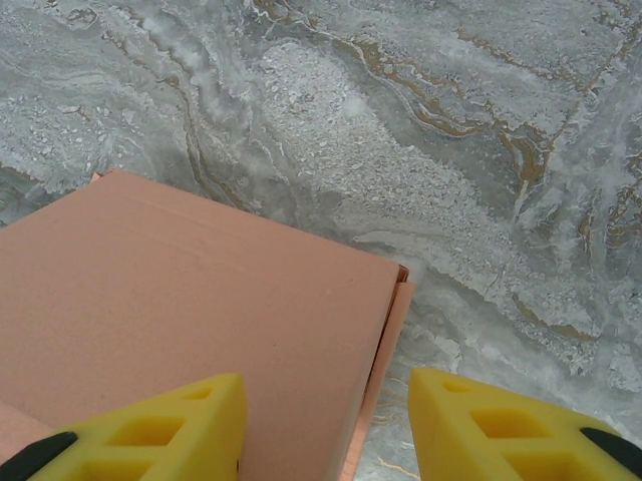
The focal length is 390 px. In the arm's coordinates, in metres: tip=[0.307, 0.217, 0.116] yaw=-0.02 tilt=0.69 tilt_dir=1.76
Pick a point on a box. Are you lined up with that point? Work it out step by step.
Box: pixel (143, 288)
Going straight down, the gripper lands at: (339, 378)
Gap right in the image ~ -0.067 m
Gap up in the image ~ 0.029 m
Image right, in the arm's axes = (cos(yaw), sin(yaw)) = (cos(-0.02), sin(-0.02)) = (1.000, -0.020)
Image up, in the arm's axes = (-sin(yaw), cos(yaw)) = (0.020, 1.000)
Move = gap right * image right + gap up * image up = -0.067 * (1.000, -0.020) + 0.029 * (0.020, 1.000) = (-0.066, 0.030) m
Target = tip + move = (0.307, 0.217) + (-0.066, 0.030) = (0.241, 0.247) m
Length of the move = sqrt((-0.066)**2 + 0.030**2) = 0.072 m
Lined up (within 0.02 m)? 0.072 >= 0.02, so no
